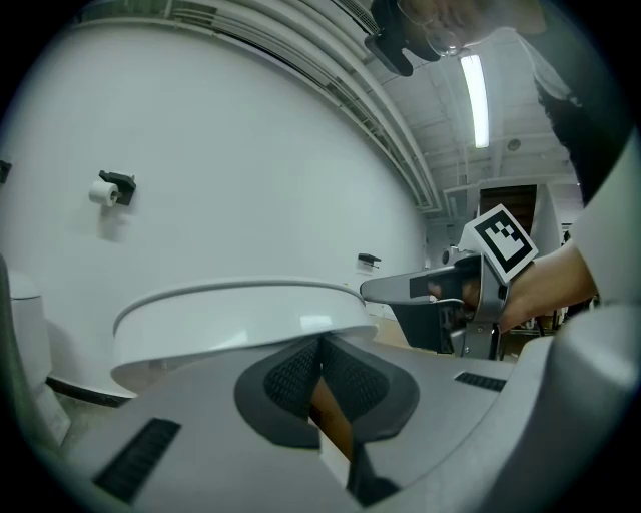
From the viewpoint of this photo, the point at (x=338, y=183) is 120.2 cm away.
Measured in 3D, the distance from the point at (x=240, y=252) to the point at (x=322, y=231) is 57.4 cm.
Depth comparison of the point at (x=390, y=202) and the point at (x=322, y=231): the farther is the point at (x=390, y=202).
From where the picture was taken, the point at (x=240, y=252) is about 71.1 cm away.
